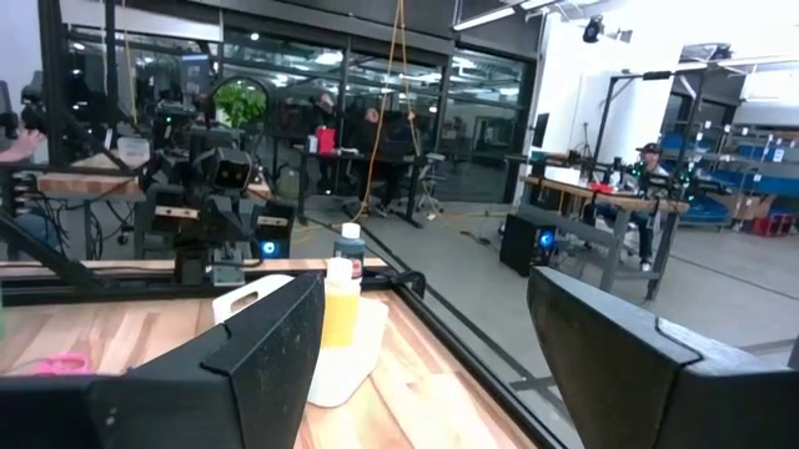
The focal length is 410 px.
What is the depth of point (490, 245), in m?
4.603
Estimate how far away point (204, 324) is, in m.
0.601
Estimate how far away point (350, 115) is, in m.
4.761
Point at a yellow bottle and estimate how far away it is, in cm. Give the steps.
Position in the image: (342, 288)
Edge pixels: (338, 347), (344, 258)
Apparent size = sqrt((344 - 338)**2 + (347 - 258)**2) = 89 px
True size ~ 9.6 cm
Depth = focal length * true size / apparent size = 410 * 9.6 / 89 = 44.2 cm
